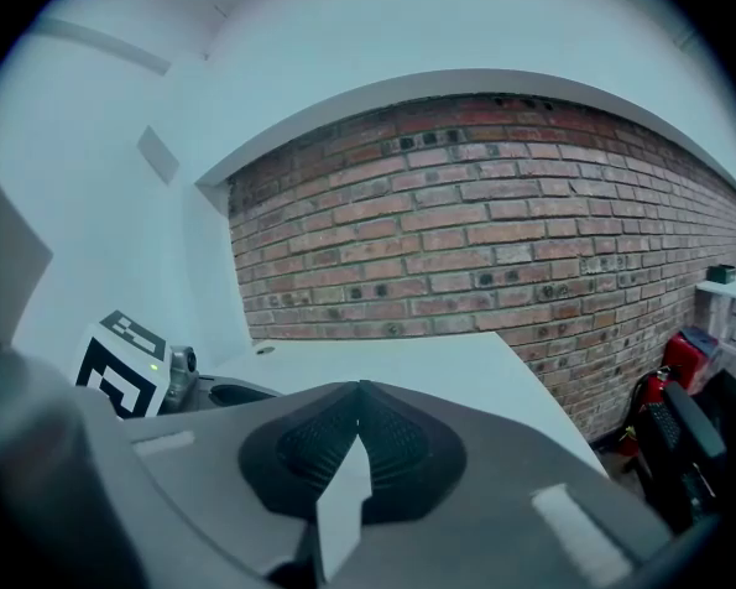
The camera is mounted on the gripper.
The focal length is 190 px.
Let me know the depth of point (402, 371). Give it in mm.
381 millimetres
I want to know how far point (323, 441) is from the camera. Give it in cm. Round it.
7 centimetres
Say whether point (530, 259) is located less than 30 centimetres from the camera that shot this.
no
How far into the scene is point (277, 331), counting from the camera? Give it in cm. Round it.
66 centimetres
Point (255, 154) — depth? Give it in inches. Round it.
19 inches
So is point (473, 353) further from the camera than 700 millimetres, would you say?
no
